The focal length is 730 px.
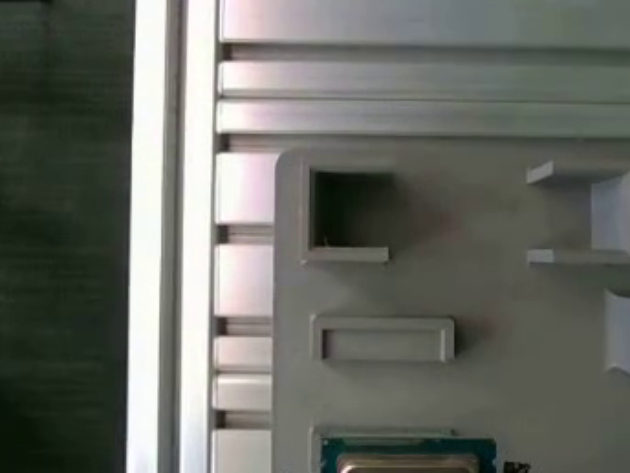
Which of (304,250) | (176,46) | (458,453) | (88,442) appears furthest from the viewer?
(88,442)

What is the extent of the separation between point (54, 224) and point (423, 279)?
3.296ft

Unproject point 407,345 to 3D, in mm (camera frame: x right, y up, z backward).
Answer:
(38, -45, -296)

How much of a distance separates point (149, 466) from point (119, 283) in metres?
0.898

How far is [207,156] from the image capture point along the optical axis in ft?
1.046

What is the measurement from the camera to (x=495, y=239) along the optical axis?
304 millimetres

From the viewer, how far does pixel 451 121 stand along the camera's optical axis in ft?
1.026

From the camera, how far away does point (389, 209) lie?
0.307 meters

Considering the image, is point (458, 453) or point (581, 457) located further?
point (581, 457)

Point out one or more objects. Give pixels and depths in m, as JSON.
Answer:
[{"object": "grey fixture tray", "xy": [513, 378], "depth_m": 0.303}]

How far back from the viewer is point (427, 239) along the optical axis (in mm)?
306

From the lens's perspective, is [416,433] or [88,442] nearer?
[416,433]

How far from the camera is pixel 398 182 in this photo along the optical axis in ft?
1.008

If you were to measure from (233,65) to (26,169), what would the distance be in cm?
98.3

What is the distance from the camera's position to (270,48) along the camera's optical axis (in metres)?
0.320

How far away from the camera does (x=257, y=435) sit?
0.315m

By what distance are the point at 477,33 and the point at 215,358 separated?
18.2 centimetres

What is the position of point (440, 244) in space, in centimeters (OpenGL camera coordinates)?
(5.4, -0.3, -30.6)
